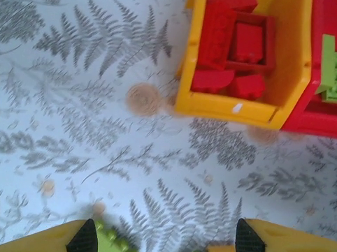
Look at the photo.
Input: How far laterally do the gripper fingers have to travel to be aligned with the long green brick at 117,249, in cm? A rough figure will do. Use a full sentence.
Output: The sideways correction needed to align the end effector with the long green brick at 117,249 is 4 cm to the left.
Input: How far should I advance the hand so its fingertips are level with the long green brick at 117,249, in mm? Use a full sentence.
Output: The along-axis distance from the fingertips to the long green brick at 117,249 works out to 112 mm.
